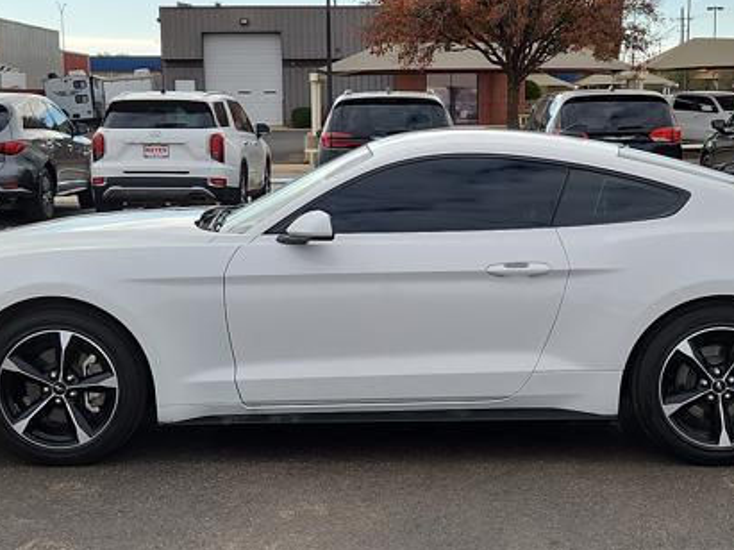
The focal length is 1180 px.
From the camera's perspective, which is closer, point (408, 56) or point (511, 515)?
point (511, 515)

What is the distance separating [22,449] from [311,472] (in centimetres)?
127

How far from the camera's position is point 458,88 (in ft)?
152

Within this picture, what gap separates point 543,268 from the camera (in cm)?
504

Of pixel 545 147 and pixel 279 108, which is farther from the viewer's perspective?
pixel 279 108

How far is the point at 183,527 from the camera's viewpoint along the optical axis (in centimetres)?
446

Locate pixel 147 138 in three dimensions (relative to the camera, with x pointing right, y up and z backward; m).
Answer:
(-2.66, 1.65, -14.41)

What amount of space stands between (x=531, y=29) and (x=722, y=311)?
2529cm

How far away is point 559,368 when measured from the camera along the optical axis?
506cm

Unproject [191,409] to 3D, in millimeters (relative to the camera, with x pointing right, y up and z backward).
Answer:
(-753, -581, -5063)

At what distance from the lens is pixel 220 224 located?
5.47 m

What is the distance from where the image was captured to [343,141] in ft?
49.5

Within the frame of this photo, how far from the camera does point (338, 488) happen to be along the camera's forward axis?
4926 mm

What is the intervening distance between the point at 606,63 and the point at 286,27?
24787 mm

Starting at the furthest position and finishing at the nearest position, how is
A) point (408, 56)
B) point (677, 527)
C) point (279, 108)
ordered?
point (279, 108)
point (408, 56)
point (677, 527)

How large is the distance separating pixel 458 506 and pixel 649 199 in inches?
64.3

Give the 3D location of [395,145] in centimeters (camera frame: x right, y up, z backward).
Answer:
(13, 58, -535)

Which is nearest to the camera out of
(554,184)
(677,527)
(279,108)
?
(677,527)

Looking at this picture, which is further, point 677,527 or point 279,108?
point 279,108

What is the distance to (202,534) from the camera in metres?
4.39

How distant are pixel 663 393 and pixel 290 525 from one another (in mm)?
1750

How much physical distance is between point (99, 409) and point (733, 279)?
111 inches

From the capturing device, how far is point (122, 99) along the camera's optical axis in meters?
14.7
